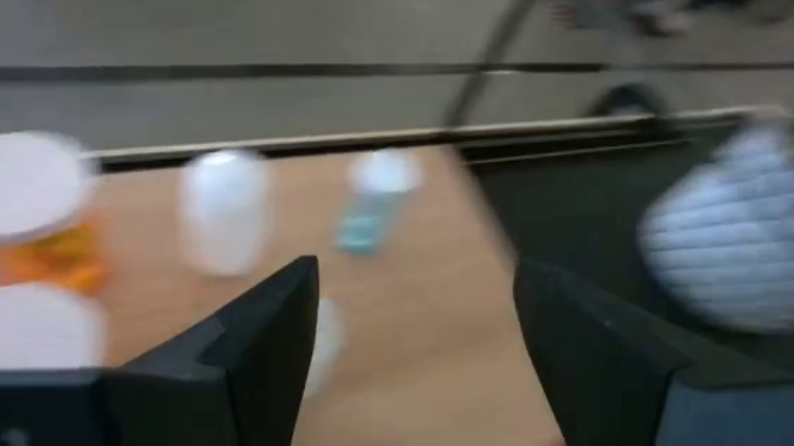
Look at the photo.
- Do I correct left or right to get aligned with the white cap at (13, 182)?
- left
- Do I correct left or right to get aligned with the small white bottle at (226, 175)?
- left
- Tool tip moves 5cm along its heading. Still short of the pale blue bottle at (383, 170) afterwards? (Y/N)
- Y
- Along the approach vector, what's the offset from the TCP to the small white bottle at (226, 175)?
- around 8.7cm
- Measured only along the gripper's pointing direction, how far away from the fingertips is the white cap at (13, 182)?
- around 5.3cm
